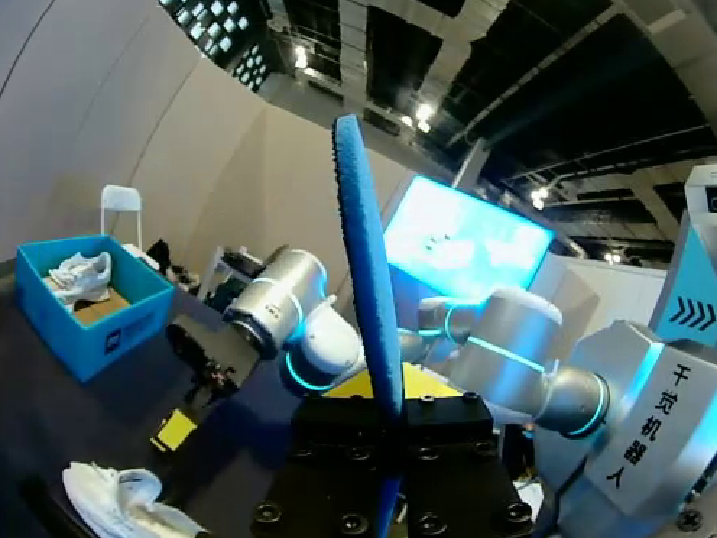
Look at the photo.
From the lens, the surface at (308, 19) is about 4.91 meters away.
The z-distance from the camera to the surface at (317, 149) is 2.40 meters.
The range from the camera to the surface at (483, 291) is 1.69 meters.
